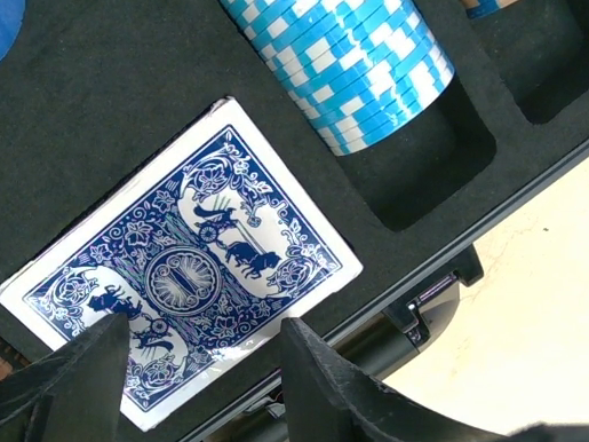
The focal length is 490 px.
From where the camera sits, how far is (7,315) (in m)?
0.141

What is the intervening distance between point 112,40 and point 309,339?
92mm

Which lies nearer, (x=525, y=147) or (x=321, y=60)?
(x=321, y=60)

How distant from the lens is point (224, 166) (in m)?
0.135

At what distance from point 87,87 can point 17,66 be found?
2.6 cm

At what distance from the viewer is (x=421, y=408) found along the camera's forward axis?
8.3 cm

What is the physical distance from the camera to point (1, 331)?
14.2cm

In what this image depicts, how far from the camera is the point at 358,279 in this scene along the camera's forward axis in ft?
0.528

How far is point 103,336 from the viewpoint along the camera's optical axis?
0.370ft

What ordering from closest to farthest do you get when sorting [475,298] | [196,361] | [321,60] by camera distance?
1. [321,60]
2. [196,361]
3. [475,298]

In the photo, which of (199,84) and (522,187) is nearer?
(199,84)

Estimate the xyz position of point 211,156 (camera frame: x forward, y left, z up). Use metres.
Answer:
(0.134, 0.023, 0.018)

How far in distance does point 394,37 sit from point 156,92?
0.063 metres

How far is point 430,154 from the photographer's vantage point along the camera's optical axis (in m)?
0.176

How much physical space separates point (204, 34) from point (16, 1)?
0.057 metres

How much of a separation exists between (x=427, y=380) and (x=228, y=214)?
0.154m

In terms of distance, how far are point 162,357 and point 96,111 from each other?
0.250ft

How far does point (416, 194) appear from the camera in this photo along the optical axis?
0.559 ft

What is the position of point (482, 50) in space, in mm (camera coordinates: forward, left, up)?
(149, -52, 48)

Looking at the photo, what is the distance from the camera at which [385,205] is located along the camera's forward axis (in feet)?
0.562

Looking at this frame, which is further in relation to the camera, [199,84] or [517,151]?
[517,151]

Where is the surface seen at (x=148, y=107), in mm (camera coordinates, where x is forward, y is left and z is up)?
(134, 41, 31)

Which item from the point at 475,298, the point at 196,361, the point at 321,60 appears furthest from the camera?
the point at 475,298
